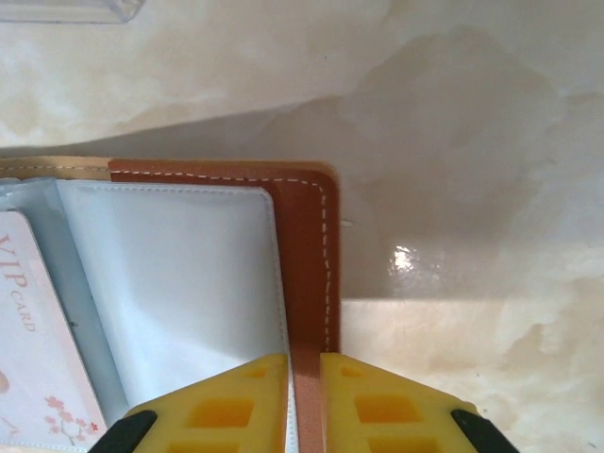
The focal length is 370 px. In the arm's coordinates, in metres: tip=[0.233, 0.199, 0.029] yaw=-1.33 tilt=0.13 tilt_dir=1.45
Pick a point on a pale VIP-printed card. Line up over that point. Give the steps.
Pale VIP-printed card: at (49, 406)
Where the gripper would land: (309, 340)
Gap right in the image ≈ -0.086 m
Gap up in the image ≈ -0.030 m
Image right, in the arm's axes = (cos(yaw), sin(yaw)) = (cos(-1.33), sin(-1.33)) = (0.238, -0.971)
Image up, in the arm's axes = (-sin(yaw), cos(yaw)) = (0.971, 0.238)
Move = gap right · image right + gap up · image up = -0.086 · (0.238, -0.971) + (-0.030) · (0.971, 0.238) = (-0.050, 0.076) m
New position = tip + move = (0.233, 0.199) + (-0.050, 0.076) = (0.183, 0.275) m
Length of the move = √((-0.050)² + 0.076²) = 0.091 m
Lined up before moving (within 0.02 m)? 0.091 ≥ 0.02, so no
